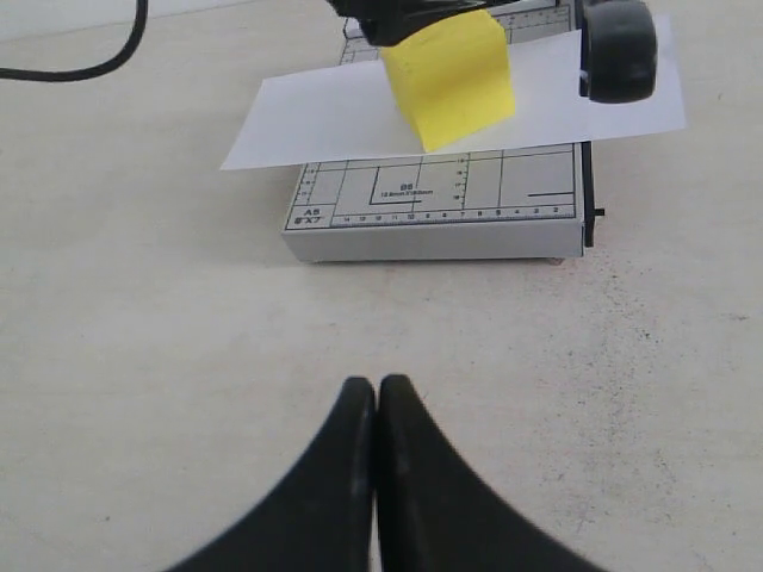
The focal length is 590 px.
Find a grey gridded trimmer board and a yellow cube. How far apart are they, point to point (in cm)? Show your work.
Grey gridded trimmer board: pixel (496, 203), depth ≈ 33.1 cm
Yellow cube: pixel (448, 72), depth ≈ 33.5 cm
Offset across the image ≈ 7.9 cm
Depth offset = 33.5 − 33.1 = 0.4 cm
Total distance = √(offset across the image² + depth offset²) = √(7.9² + 0.4²) = 7.9 cm
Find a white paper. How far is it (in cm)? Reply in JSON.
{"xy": [332, 113], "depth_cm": 42.4}
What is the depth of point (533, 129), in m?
0.358
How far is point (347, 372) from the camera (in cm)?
33.6
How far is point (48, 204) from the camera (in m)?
0.521
